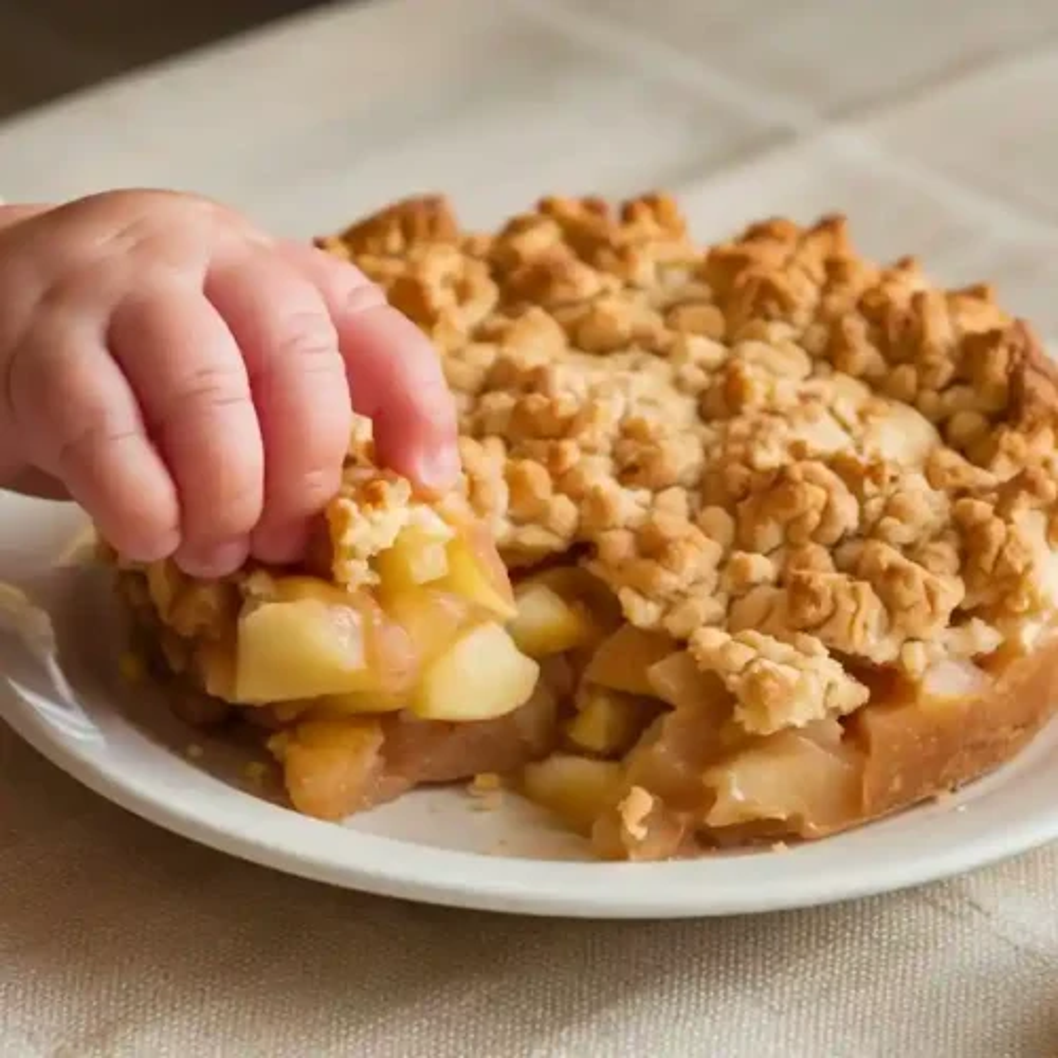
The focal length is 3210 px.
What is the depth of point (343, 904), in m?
0.47
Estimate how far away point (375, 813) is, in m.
0.47
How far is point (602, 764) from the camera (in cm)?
47.1
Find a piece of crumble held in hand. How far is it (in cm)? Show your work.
Pixel: (356, 648)
Edges: (136, 627), (538, 665)
Size in pixels = √((538 − 136)² + (665 − 627)²) = 404 px
True size ≈ 5.8 cm
Distance from the camera = focal length × true size / size in pixels = 3210 × 5.8 / 404 = 46.1 cm
